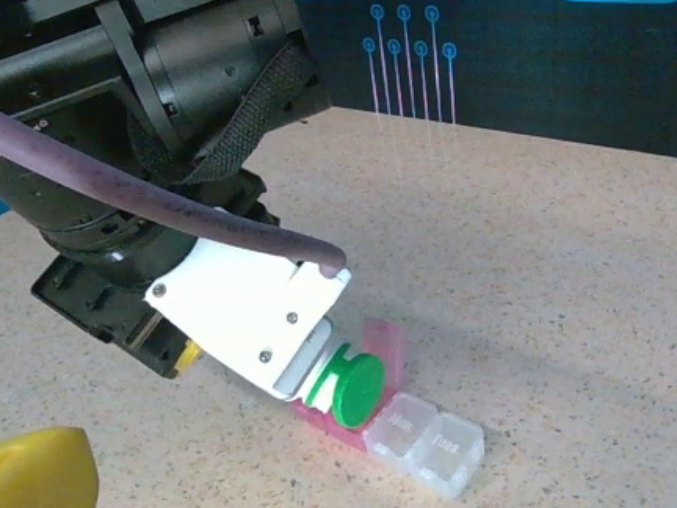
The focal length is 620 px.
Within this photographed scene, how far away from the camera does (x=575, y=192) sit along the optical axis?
53.6cm

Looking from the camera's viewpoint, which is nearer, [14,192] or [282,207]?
[14,192]

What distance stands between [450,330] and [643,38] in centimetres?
32.5

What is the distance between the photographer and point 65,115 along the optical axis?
0.655 ft

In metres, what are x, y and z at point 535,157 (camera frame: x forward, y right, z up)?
(0.601, 0.198, 0.097)

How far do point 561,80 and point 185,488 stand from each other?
489mm

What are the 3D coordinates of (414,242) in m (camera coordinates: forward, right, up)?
(0.518, 0.065, 0.010)

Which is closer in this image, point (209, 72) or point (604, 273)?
point (209, 72)

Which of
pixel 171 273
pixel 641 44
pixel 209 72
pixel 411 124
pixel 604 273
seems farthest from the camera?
pixel 411 124

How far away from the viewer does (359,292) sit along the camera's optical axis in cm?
47.8

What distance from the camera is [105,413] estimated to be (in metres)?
0.423

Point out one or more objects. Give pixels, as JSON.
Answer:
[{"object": "clear-and-pink box", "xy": [423, 444]}]

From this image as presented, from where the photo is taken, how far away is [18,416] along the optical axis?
0.437 meters

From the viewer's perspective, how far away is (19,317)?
0.535 metres

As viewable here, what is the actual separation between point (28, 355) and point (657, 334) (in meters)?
0.456

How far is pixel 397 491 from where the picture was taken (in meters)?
0.332

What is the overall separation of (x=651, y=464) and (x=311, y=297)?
20.5 centimetres

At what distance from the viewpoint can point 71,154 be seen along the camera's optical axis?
0.462 feet
